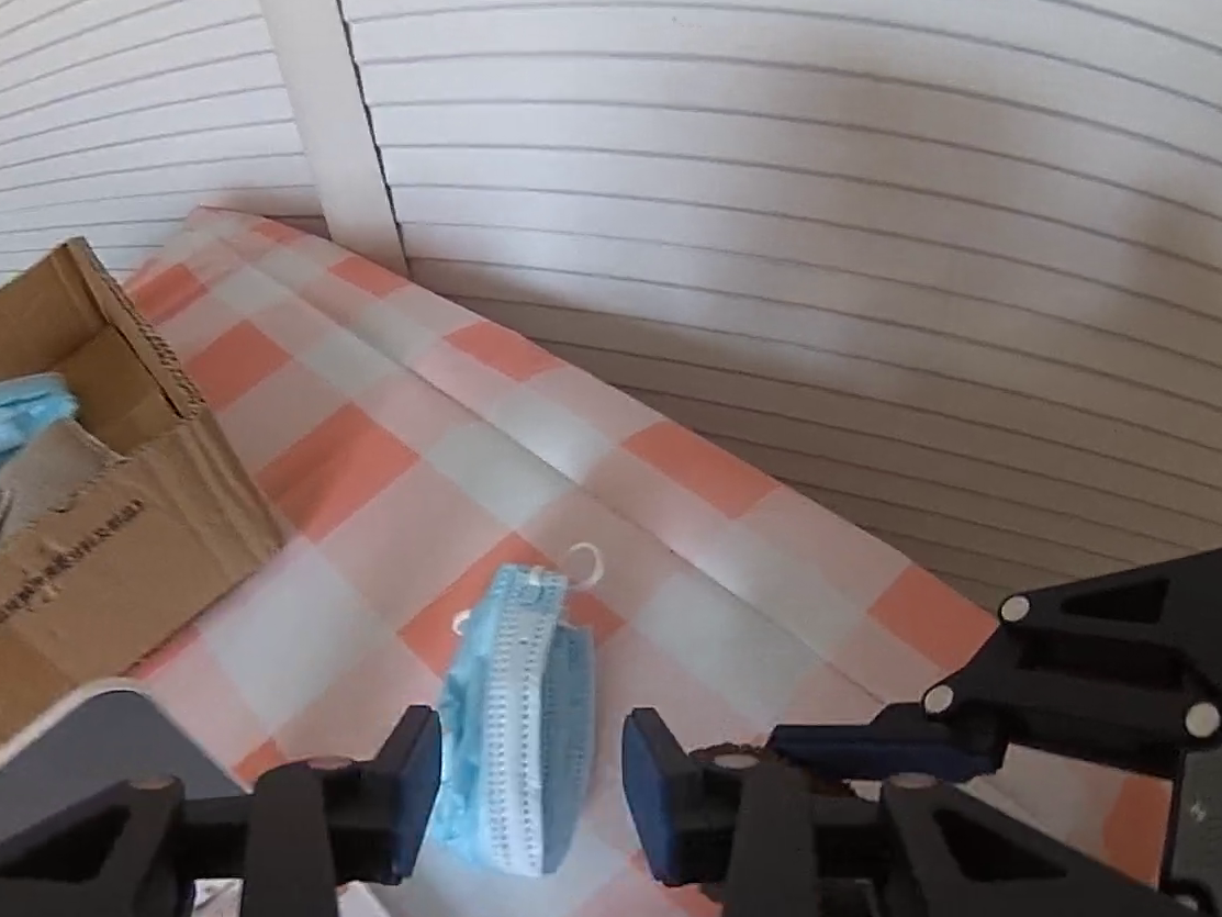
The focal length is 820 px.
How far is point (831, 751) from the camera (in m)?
0.176
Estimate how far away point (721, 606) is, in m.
0.263
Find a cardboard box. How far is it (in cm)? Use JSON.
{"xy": [145, 565], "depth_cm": 26.1}
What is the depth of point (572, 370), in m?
0.356
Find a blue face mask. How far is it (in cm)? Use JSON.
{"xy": [517, 694], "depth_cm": 19.3}
